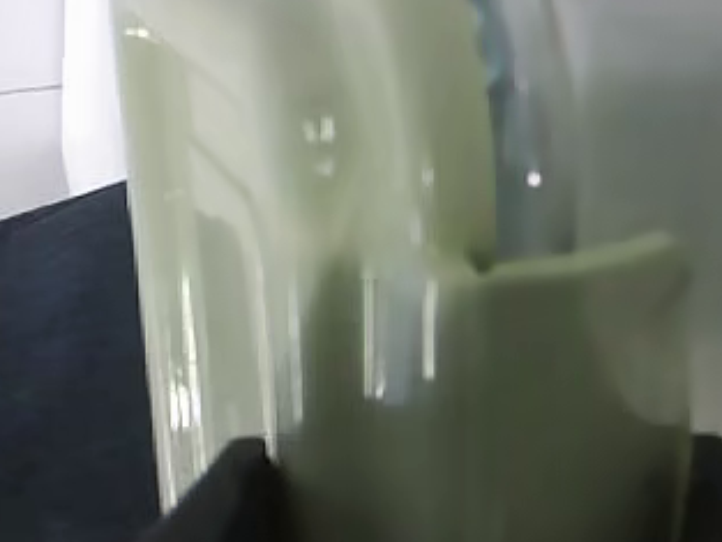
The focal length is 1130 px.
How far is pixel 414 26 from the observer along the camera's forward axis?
81 mm

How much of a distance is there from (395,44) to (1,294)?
416 millimetres

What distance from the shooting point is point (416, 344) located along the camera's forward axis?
82 mm

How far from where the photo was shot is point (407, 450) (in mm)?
86

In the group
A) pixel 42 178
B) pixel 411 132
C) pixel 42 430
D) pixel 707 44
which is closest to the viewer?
pixel 411 132

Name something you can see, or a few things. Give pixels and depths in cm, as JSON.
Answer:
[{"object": "box", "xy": [434, 273], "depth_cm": 7.9}]

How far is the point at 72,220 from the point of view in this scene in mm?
503

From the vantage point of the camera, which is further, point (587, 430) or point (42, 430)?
point (42, 430)

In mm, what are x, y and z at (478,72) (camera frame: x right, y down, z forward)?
(8, -14, 81)

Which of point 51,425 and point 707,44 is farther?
point 51,425

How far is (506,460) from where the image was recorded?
0.274 ft

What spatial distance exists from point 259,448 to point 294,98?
0.04 metres

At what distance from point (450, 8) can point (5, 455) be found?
349mm

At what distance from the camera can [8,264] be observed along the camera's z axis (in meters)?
0.49

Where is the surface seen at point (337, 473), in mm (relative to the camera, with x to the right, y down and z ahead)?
(-2, 17, 95)

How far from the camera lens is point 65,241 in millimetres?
490

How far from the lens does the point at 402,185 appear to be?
3.20 inches
